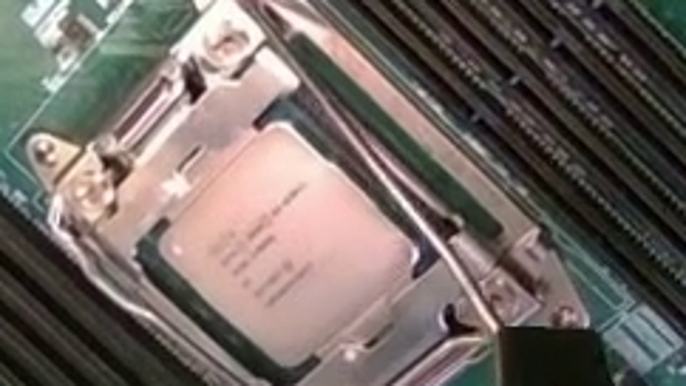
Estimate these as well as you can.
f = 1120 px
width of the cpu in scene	4.1 cm
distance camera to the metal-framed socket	21.9 cm
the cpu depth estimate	21.3 cm
